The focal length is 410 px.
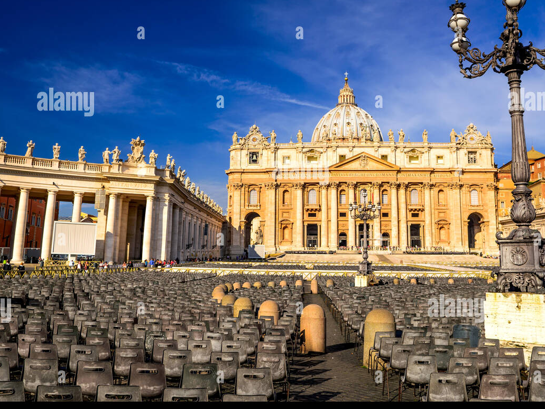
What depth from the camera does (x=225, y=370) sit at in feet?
23.0

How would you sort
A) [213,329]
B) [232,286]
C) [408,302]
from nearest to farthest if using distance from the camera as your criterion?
1. [213,329]
2. [408,302]
3. [232,286]

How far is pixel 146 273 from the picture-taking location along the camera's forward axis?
119 ft

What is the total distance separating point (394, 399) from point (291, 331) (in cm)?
399

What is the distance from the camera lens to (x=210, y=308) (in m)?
13.7

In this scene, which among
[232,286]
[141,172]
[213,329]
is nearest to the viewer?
[213,329]

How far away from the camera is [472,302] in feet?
50.9

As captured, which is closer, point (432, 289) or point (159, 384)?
point (159, 384)

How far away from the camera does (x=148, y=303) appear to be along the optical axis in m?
15.1

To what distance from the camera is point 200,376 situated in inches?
232

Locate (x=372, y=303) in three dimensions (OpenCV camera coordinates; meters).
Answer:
(3.85, 3.80, 15.70)

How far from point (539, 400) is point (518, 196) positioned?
16.5 feet

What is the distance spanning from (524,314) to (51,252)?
46666mm

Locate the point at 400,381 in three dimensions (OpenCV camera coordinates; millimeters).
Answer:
(2262, 3126, 7202)

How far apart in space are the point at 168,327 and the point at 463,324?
324 inches

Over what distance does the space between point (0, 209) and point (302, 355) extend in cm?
6668

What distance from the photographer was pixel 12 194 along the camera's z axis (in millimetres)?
51136

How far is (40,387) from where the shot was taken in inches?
190

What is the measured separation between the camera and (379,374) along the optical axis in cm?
859

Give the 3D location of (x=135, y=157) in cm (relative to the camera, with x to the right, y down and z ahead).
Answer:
(-1668, -571, 5158)

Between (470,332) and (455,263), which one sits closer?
(470,332)
